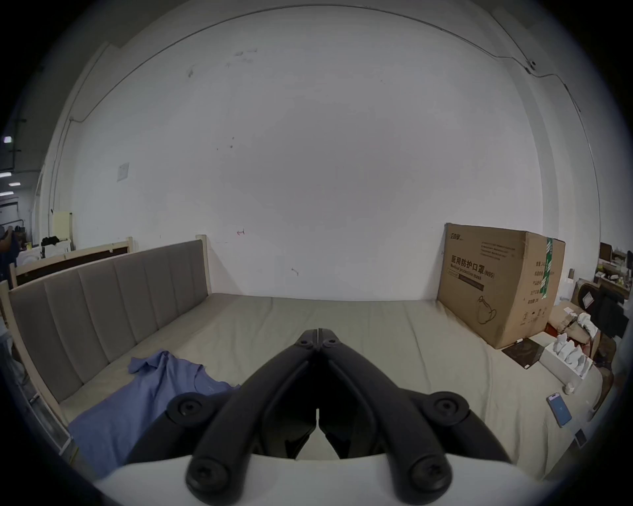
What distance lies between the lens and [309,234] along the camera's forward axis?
3.471 feet

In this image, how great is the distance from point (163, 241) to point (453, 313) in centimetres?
201.4

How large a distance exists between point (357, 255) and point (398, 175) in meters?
0.53

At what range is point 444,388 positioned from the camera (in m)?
0.38

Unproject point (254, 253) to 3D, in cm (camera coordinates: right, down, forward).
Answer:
(-37.8, -0.2, 109.4)

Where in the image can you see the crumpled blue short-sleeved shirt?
(144, 393)

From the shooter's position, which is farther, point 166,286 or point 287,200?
point 287,200

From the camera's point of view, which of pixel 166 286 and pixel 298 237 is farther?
pixel 298 237

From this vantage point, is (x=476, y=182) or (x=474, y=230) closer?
(x=474, y=230)

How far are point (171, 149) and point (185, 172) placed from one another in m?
0.28

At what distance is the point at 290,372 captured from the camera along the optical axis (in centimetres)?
6.9

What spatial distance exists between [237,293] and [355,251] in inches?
31.12

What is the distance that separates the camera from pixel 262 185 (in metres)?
1.02

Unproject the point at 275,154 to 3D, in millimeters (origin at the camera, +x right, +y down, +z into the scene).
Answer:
(-242, -586, 984)

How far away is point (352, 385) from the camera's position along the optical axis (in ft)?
0.20

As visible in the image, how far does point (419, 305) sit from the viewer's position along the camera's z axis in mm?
984

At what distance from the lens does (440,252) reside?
1.03m

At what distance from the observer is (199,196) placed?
41.30 inches
